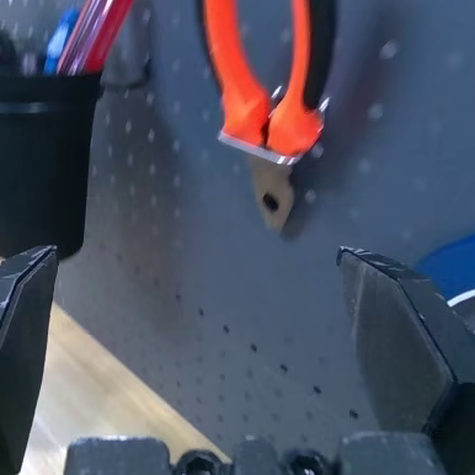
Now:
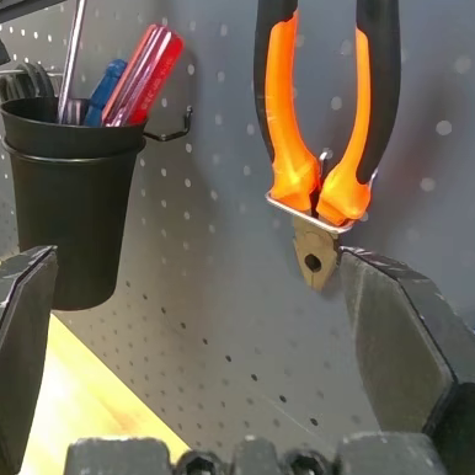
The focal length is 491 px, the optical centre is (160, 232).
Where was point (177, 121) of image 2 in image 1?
[137, 71]
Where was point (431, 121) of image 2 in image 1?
[375, 45]
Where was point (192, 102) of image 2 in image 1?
[150, 50]
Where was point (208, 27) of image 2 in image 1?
out of view
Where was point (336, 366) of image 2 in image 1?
[301, 308]
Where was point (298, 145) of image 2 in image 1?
[246, 79]
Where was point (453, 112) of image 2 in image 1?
[396, 33]
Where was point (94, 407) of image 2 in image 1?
[76, 373]
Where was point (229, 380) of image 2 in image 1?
[202, 334]
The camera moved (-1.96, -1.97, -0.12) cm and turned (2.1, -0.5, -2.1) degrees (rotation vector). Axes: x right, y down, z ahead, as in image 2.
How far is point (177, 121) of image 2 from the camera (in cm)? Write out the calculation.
Same point in image 1: (137, 71)
Lens distortion: small
With the camera's turn undone = (137, 71) rotated by (-2.1, 0.5, 2.1) degrees = (147, 90)
Shift in y = 90 - 121 = -31 px
Pixels from centre = 90 - 232 = -142 px
Depth = (focal length * move down - pixels from centre * move ahead) / shift = (491 * (-1.97) - (-142) * (-0.12)) / (-31) = (-967.27 - 17.04) / (-31) = -984.31 / (-31) = 31.8 cm
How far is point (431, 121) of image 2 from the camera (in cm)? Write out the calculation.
Same point in image 1: (375, 45)
Lens distortion: small
With the camera's turn undone = (375, 45) rotated by (-2.1, 0.5, 2.1) degrees = (384, 73)
Shift in y = 73 - 121 = -48 px
Pixels from centre = 73 - 232 = -159 px
Depth = (focal length * move down - pixels from centre * move ahead) / shift = (491 * (-1.97) - (-159) * (-0.12)) / (-48) = (-967.27 - 19.08) / (-48) = -986.35 / (-48) = 20.5 cm
